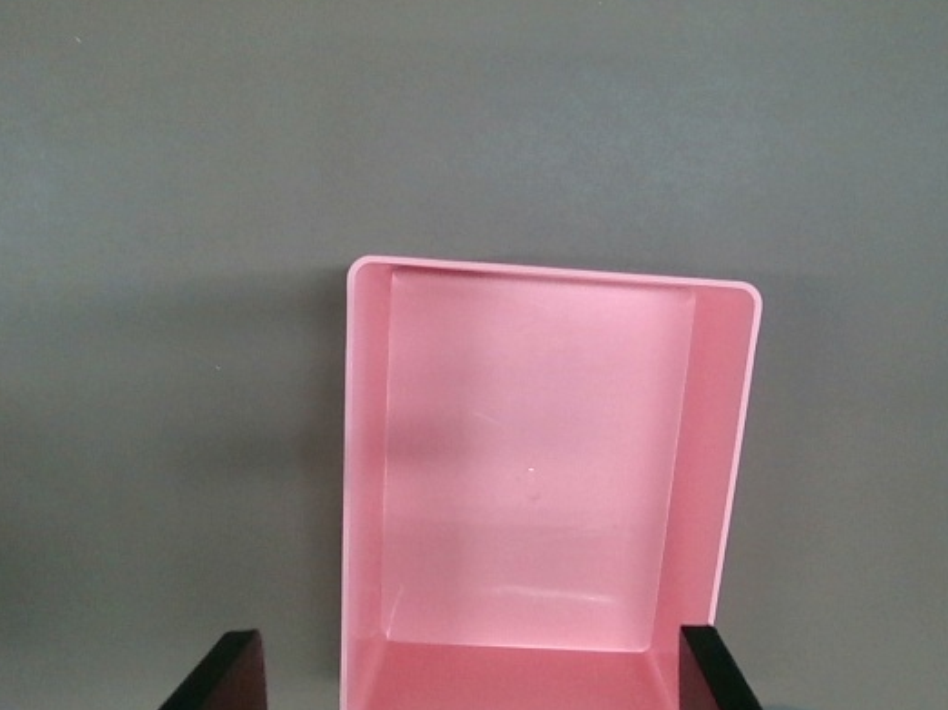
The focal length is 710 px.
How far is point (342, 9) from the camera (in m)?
0.458
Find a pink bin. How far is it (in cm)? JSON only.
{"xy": [543, 416], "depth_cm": 52.4}
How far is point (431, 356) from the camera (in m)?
0.511
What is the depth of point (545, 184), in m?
0.486
